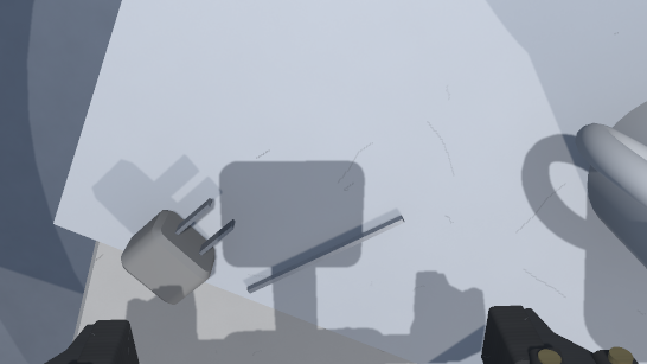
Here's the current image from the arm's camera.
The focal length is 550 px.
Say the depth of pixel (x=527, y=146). 215 millimeters
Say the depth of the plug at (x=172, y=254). 207 millimeters
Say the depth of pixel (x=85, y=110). 1055 millimeters
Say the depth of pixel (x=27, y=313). 1269 millimeters
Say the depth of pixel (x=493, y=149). 215 millimeters
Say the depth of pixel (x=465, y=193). 223 millimeters
